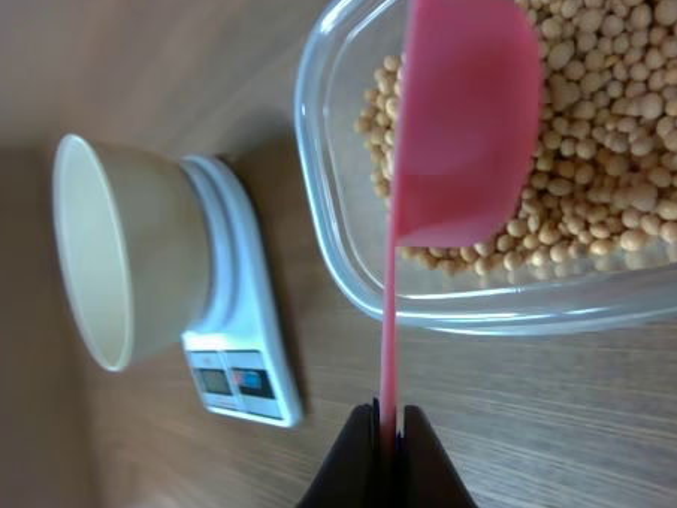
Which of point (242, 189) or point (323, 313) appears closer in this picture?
point (323, 313)

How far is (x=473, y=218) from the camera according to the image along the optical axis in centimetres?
12.4

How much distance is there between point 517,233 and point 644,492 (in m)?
0.115

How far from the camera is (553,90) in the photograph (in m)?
0.146

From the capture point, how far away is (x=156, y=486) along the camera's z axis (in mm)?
699

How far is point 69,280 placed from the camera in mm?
424

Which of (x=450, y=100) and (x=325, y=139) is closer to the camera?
(x=450, y=100)

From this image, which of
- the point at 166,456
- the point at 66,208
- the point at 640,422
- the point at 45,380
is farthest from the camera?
the point at 45,380

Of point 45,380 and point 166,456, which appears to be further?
point 45,380

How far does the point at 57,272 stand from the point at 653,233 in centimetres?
114.1

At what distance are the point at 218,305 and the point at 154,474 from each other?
0.459m

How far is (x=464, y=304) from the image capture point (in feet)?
0.481

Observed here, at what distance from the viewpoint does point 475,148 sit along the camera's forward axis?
0.375 ft

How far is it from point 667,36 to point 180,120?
418 millimetres

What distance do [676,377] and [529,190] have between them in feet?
0.284

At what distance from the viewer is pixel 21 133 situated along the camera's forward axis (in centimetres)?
96.6

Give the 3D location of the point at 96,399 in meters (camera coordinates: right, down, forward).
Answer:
(-0.433, 0.263, 0.922)

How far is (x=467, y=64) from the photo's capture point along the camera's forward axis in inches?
4.39

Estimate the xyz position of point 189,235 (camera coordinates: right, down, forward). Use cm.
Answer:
(-9.7, -1.2, 33.2)

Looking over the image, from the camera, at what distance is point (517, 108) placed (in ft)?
0.379

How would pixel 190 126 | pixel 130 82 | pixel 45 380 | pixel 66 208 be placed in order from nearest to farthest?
pixel 66 208, pixel 190 126, pixel 130 82, pixel 45 380

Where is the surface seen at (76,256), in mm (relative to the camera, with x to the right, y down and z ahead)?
(-216, 2, 428)
